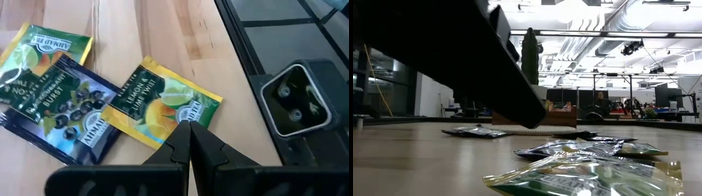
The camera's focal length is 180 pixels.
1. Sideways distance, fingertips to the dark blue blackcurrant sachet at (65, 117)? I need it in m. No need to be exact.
0.09 m left
